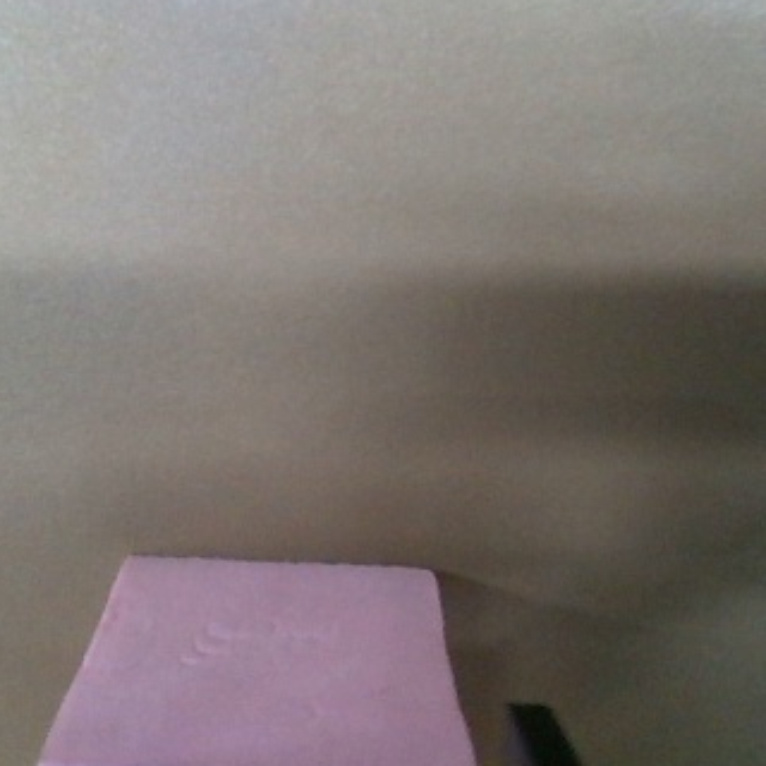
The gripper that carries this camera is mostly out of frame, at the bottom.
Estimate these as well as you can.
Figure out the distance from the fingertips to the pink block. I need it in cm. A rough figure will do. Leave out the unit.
4
